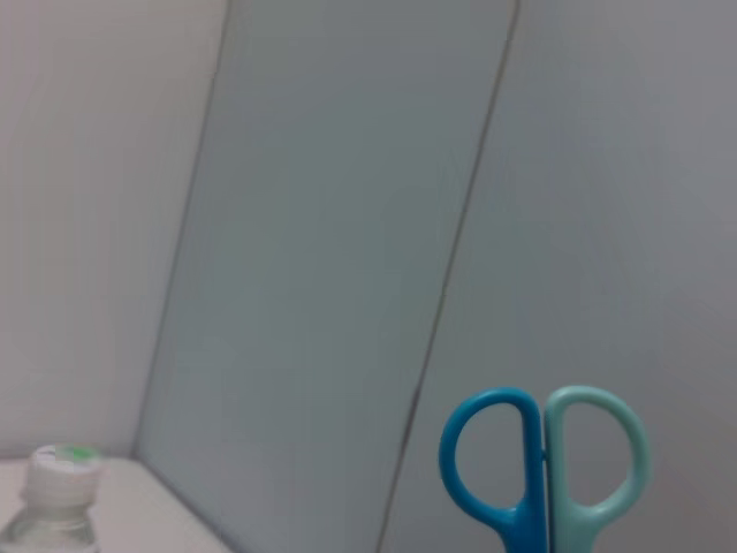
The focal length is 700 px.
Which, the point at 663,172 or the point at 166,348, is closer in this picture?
the point at 663,172

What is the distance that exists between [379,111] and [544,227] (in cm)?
20.1

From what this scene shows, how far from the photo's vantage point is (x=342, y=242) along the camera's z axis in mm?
612

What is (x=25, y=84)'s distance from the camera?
2.267 feet

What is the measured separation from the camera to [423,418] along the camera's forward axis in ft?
1.718

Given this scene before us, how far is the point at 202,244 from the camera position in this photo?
0.780m

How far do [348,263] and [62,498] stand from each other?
328 millimetres

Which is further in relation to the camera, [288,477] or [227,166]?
[227,166]

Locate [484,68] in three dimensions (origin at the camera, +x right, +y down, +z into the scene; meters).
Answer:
(0.080, -0.156, 0.521)

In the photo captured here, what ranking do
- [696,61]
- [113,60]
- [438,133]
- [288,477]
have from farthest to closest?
[113,60] → [288,477] → [438,133] → [696,61]

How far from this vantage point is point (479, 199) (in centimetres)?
51.0

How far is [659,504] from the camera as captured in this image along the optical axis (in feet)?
1.290

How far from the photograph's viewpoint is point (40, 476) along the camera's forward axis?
31.5 centimetres

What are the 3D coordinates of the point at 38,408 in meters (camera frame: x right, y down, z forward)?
(-0.369, 0.142, 0.769)

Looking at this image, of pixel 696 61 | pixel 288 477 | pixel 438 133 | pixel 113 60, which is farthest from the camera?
pixel 113 60

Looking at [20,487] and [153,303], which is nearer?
[20,487]

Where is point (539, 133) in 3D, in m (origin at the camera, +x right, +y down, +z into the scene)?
(0.112, -0.099, 0.479)

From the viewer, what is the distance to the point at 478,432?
48.7 cm

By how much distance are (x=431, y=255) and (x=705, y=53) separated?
226 millimetres

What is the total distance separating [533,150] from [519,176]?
0.020 m

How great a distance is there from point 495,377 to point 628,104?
19.6 cm

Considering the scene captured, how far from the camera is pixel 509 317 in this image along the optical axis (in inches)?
18.86

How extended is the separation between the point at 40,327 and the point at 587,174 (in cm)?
59.1
